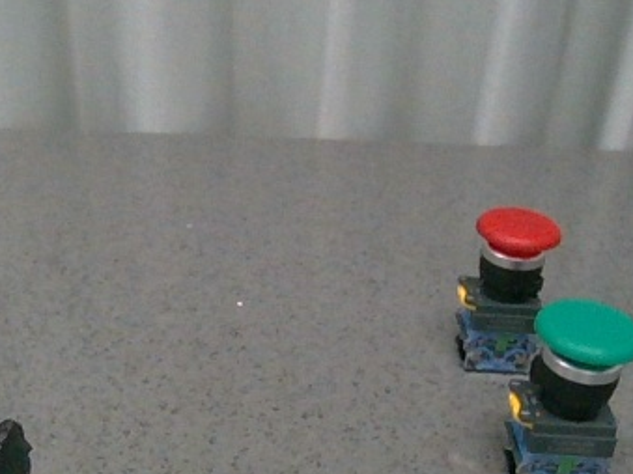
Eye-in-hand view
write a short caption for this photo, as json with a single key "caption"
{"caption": "a red and a green push button standing on a speckled grey surface"}
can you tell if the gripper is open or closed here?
can't tell from this view
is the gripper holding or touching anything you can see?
nothing that can be seen
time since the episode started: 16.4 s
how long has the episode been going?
it's been going for 16.4 seconds.
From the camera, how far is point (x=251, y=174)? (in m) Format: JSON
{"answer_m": 0.605}
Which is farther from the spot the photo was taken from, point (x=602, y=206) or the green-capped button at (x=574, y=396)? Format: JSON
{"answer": "point (x=602, y=206)"}
